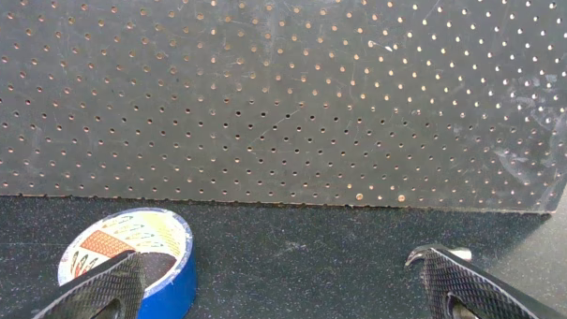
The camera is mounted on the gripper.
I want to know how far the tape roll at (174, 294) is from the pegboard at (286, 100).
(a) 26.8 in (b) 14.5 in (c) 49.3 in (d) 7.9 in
(d)

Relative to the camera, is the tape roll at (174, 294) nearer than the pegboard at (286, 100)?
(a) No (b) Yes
(b)

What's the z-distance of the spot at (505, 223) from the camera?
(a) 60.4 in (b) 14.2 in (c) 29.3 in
(b)

